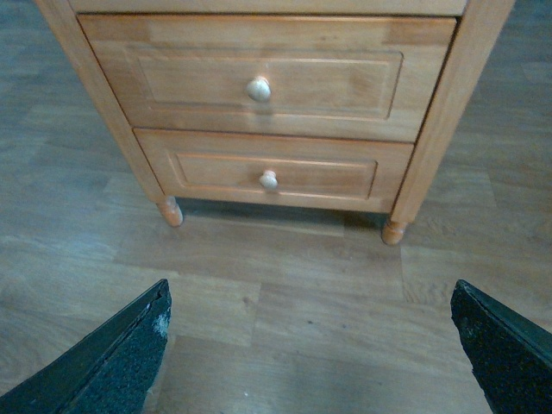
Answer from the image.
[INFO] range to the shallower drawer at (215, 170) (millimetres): 514
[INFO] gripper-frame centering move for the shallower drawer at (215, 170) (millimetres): 101 to the left / 135 down
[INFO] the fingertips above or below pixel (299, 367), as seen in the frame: above
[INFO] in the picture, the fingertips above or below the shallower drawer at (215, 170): below
